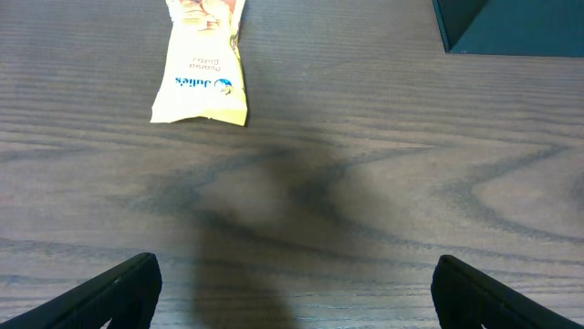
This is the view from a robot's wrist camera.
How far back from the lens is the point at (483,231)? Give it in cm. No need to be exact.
21
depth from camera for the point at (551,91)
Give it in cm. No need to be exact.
25
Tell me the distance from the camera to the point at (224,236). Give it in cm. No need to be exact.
19
